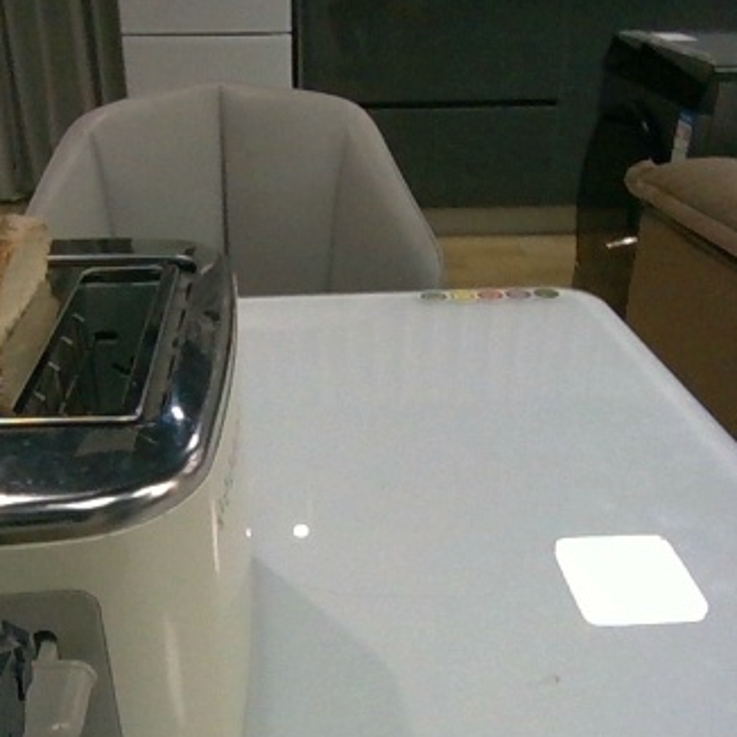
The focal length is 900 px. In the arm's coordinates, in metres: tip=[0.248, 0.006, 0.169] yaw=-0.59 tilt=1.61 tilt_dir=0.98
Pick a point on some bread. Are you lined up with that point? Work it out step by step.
Bread: at (5, 267)
Spot straight below the gripper: below the picture
Gap right in the picture ≈ -0.115 m
Gap up in the picture ≈ 0.247 m
Picture right, in the arm's axes = (cos(yaw), sin(yaw)) = (cos(-0.59), sin(-0.59)) = (0.831, -0.556)
Picture up, in the arm's axes = (-sin(yaw), cos(yaw)) = (0.556, 0.831)
Move = gap right * picture right + gap up * picture up = -0.115 * (0.831, -0.556) + 0.247 * (0.556, 0.831) = (0.042, 0.269) m
Target = tip + move = (0.248, 0.006) + (0.042, 0.269) = (0.290, 0.275) m
Length of the move = sqrt(0.042^2 + 0.269^2) = 0.272 m
Lined up (within 0.02 m)? 0.272 >= 0.02, so no
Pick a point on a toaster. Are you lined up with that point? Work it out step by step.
Toaster: at (71, 514)
Spot straight below the gripper: below the picture
Gap right in the picture ≈ -0.072 m
Gap up in the picture ≈ 0.137 m
Picture right, in the arm's axes = (cos(yaw), sin(yaw)) = (cos(-0.59), sin(-0.59)) = (0.831, -0.556)
Picture up, in the arm's axes = (-sin(yaw), cos(yaw)) = (0.556, 0.831)
Move = gap right * picture right + gap up * picture up = -0.072 * (0.831, -0.556) + 0.137 * (0.556, 0.831) = (0.016, 0.154) m
Target = tip + move = (0.248, 0.006) + (0.016, 0.154) = (0.264, 0.160) m
Length of the move = sqrt(0.016^2 + 0.154^2) = 0.155 m
Lined up (within 0.02 m)? 0.155 >= 0.02, so no
